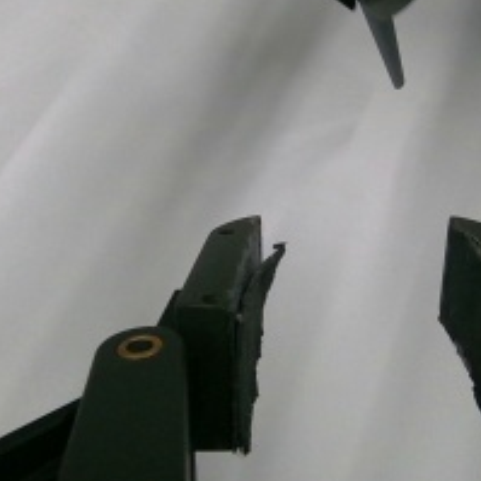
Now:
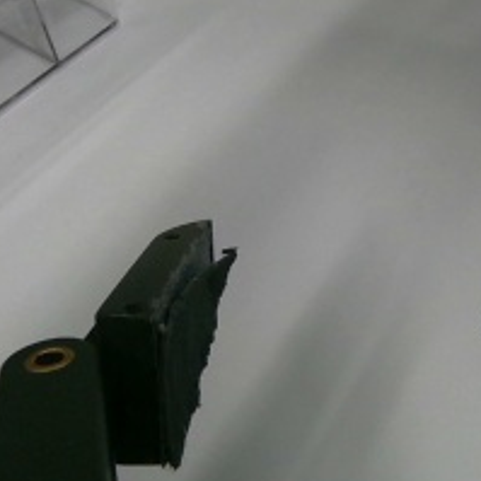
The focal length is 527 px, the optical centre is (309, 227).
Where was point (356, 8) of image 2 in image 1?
[223, 37]
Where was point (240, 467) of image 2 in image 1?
out of view
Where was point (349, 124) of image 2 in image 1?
[229, 185]
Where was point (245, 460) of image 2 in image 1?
out of view
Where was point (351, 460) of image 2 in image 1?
out of view
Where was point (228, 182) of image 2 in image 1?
[112, 279]
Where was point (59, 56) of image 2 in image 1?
out of view
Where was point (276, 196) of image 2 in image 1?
[163, 286]
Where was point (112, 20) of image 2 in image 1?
out of view
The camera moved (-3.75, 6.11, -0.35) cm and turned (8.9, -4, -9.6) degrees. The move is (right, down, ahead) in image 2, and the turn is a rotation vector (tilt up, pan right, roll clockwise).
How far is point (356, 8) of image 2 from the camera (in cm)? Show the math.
Same point in image 1: (223, 37)
Lens distortion: small
Corrected for the turn = (223, 37) rotated by (-8.9, 4, 9.6) degrees = (288, 118)
Parallax in y = 118 - 8 = 110 px
Pixels from centre = 118 - 227 = -109 px
Depth = (focal length * move down - pixels from centre * move ahead) / parallax = (527 * 6.11 - (-109) * (-0.35)) / 110 = (3219.97 - 38.15) / 110 = 3181.82 / 110 = 28.9 cm
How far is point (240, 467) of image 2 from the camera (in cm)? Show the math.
Same point in image 1: out of view, so can't triangulate
Depth by eye ~ 16.2 cm
